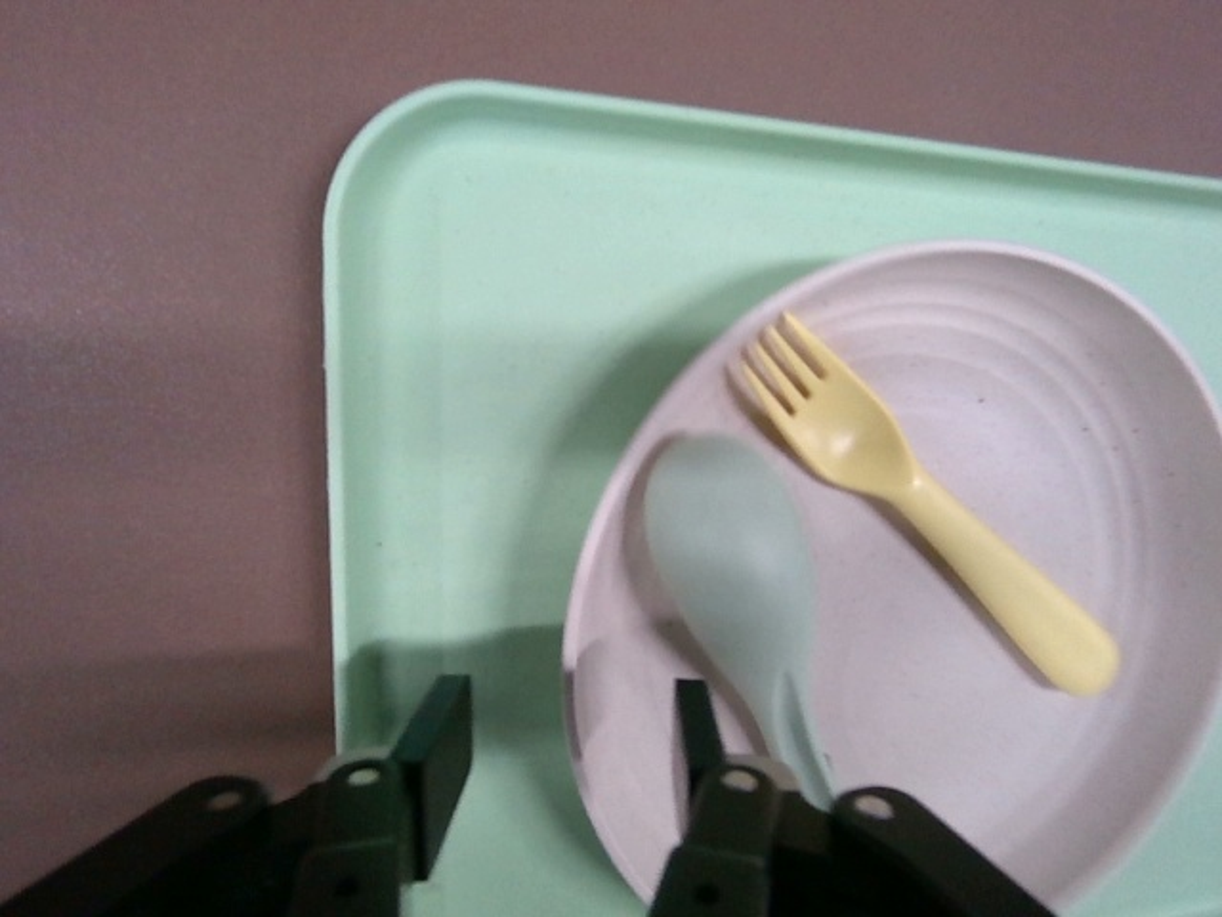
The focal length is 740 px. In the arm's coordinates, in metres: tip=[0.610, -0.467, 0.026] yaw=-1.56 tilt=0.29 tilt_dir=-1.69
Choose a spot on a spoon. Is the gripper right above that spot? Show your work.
Spoon: pixel (722, 526)
Where the gripper would land: (568, 741)
Gap right in the picture ≈ 0.039 m
Gap up in the picture ≈ 0.046 m
Picture right, in the arm's axes = (cos(yaw), sin(yaw)) = (cos(-1.56), sin(-1.56)) = (0.011, -1.000)
Picture up, in the arm's axes = (-sin(yaw), cos(yaw)) = (1.000, 0.011)
Move = gap right × picture right + gap up × picture up = 0.039 × (0.011, -1.000) + 0.046 × (1.000, 0.011) = (0.046, -0.038) m
New position = tip + move = (0.610, -0.467) + (0.046, -0.038) = (0.656, -0.505) m
Distance to move = √(0.046² + (-0.038)²) = 0.060 m
Lined up (within 0.02 m)? 0.060 ≥ 0.02, so no
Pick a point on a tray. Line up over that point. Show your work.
Tray: pixel (537, 249)
Where the gripper would land: (568, 741)
Gap right in the picture ≈ -0.001 m
Gap up in the picture ≈ 0.111 m
Picture right, in the arm's axes = (cos(yaw), sin(yaw)) = (cos(-1.56), sin(-1.56)) = (0.011, -1.000)
Picture up, in the arm's axes = (-sin(yaw), cos(yaw)) = (1.000, 0.011)
Move = gap right × picture right + gap up × picture up = -0.001 × (0.011, -1.000) + 0.111 × (1.000, 0.011) = (0.111, 0.002) m
New position = tip + move = (0.610, -0.467) + (0.111, 0.002) = (0.721, -0.465) m
Distance to move = √(0.111² + 0.002²) = 0.111 m
Lined up already (within 0.02 m)? 0.111 ≥ 0.02, so no
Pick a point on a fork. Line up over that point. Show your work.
Fork: pixel (825, 411)
Where the gripper would land: (568, 741)
Gap right in the picture ≈ 0.070 m
Gap up in the picture ≈ 0.072 m
Picture right, in the arm's axes = (cos(yaw), sin(yaw)) = (cos(-1.56), sin(-1.56)) = (0.011, -1.000)
Picture up, in the arm's axes = (-sin(yaw), cos(yaw)) = (1.000, 0.011)
Move = gap right × picture right + gap up × picture up = 0.070 × (0.011, -1.000) + 0.072 × (1.000, 0.011) = (0.073, -0.069) m
New position = tip + move = (0.610, -0.467) + (0.073, -0.069) = (0.683, -0.536) m
Distance to move = √(0.073² + (-0.069)²) = 0.100 m
Lined up already (within 0.02 m)? 0.100 ≥ 0.02, so no
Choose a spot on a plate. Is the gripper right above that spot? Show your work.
Plate: pixel (1037, 386)
Where the gripper would land: (568, 741)
Gap right in the picture ≈ 0.135 m
Gap up in the picture ≈ 0.077 m
Picture right, in the arm's axes = (cos(yaw), sin(yaw)) = (cos(-1.56), sin(-1.56)) = (0.011, -1.000)
Picture up, in the arm's axes = (-sin(yaw), cos(yaw)) = (1.000, 0.011)
Move = gap right × picture right + gap up × picture up = 0.135 × (0.011, -1.000) + 0.077 × (1.000, 0.011) = (0.078, -0.134) m
New position = tip + move = (0.610, -0.467) + (0.078, -0.134) = (0.688, -0.601) m
Distance to move = √(0.078² + (-0.134)²) = 0.155 m
Lined up (within 0.02 m)? 0.155 ≥ 0.02, so no
